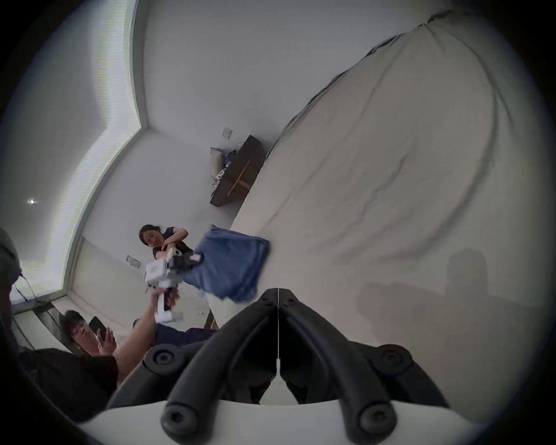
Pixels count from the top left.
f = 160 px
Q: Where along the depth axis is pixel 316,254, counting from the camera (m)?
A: 0.268 m
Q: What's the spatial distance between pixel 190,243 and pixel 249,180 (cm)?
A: 121.7 cm
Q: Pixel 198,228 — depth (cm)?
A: 209.2 cm
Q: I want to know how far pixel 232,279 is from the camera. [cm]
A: 39.5 cm
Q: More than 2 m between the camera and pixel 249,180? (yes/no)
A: No
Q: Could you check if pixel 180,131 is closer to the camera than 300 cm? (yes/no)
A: Yes
